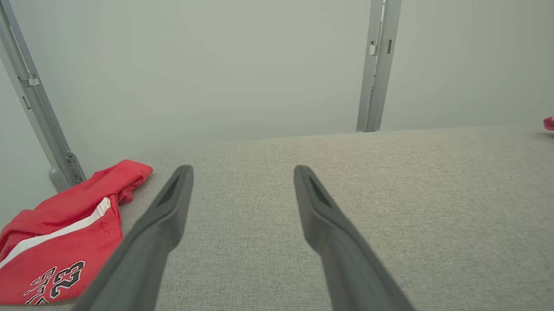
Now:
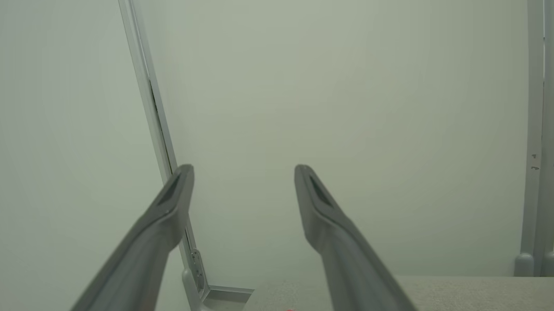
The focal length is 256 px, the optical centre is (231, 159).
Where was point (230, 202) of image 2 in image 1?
[102, 96]
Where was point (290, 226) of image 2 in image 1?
[167, 118]
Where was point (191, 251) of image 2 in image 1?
[65, 155]
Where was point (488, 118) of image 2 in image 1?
[338, 2]
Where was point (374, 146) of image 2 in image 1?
[241, 28]
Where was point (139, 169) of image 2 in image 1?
out of view
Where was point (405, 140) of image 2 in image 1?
[268, 23]
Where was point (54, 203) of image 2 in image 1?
out of view
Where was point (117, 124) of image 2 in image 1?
out of view
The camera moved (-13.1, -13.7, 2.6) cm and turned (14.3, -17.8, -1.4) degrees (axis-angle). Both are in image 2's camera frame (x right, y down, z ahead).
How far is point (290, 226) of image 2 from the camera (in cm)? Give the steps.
In image 1: (167, 118)
Lens distortion: small
With the camera's turn undone = (167, 118) rotated by (-14.3, 17.8, 1.4) degrees = (249, 183)
Shift in y = 183 - 226 = -43 px
Pixels from centre = 183 - 159 = 24 px
Depth = (focal length × move down - pixels from centre × move ahead) / shift = (256 × (-13.7) - 24 × 2.6) / (-43) = (-3507.2 - 62.4) / (-43) = -3569.6 / (-43) = 83.0 cm
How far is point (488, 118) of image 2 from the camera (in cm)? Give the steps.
In image 1: (338, 2)
Lens distortion: too large to triangulate
Depth by eye ≈ 57.3 cm
